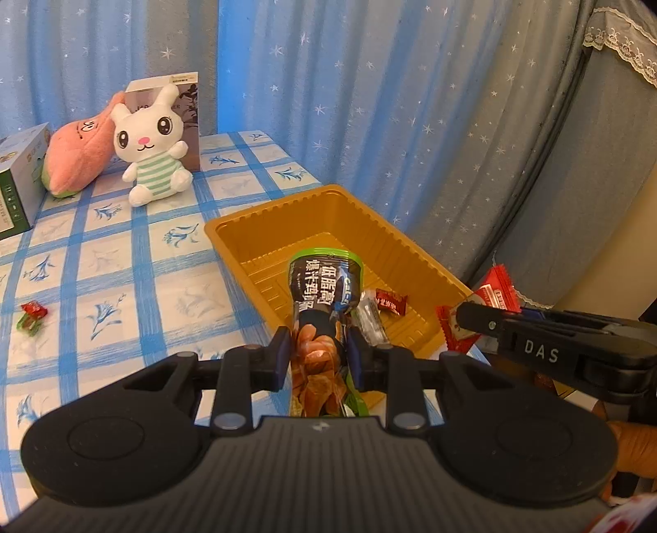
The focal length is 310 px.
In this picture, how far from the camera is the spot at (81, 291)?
approx. 0.314 m
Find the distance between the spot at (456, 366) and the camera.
approx. 0.084 m
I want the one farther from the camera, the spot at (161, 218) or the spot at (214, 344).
the spot at (161, 218)
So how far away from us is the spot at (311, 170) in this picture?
approx. 0.865 m
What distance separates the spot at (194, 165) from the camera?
approx. 0.535 m
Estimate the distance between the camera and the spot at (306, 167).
approx. 0.858 m
